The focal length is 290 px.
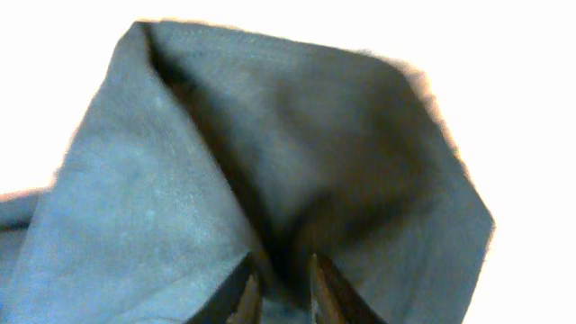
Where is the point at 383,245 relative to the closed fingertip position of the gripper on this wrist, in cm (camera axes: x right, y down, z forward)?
(4.5, 0.4, 3.8)

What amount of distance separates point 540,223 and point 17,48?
0.251m

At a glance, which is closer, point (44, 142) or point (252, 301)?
point (252, 301)

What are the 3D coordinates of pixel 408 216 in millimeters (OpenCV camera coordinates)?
(56, 25, 131)

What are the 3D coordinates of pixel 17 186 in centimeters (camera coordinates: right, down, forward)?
(-15.3, 1.5, 16.6)

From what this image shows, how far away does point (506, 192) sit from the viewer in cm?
11.6

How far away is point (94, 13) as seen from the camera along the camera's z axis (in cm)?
13.3

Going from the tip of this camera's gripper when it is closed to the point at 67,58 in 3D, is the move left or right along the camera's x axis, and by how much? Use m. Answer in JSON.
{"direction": "left", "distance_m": 0.106}

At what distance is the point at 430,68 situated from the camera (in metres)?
0.111

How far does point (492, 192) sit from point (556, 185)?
2.2 cm

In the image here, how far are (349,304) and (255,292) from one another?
2.6 cm

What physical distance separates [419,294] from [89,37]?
7.70 inches

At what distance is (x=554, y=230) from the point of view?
4.55 inches

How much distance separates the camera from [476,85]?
0.358ft

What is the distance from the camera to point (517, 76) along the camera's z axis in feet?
0.346

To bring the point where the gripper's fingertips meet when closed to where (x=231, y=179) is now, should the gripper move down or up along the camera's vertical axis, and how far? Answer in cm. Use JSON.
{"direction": "up", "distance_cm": 2.6}

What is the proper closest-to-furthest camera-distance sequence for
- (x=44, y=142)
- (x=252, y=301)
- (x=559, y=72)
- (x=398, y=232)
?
(x=252, y=301) < (x=559, y=72) < (x=398, y=232) < (x=44, y=142)

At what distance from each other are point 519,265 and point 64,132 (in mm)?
224

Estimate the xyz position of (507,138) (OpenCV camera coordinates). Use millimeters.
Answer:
(85, -9, 111)

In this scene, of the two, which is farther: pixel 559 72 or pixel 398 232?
pixel 398 232

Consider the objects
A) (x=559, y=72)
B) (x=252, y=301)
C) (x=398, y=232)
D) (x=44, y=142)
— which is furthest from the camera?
(x=44, y=142)

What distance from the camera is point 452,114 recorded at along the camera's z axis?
0.113 meters

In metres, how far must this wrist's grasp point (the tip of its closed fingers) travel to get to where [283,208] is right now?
0.041

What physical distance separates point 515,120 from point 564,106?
16mm

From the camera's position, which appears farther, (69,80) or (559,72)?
(69,80)

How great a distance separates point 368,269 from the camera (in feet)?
0.439

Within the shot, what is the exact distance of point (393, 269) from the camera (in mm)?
134
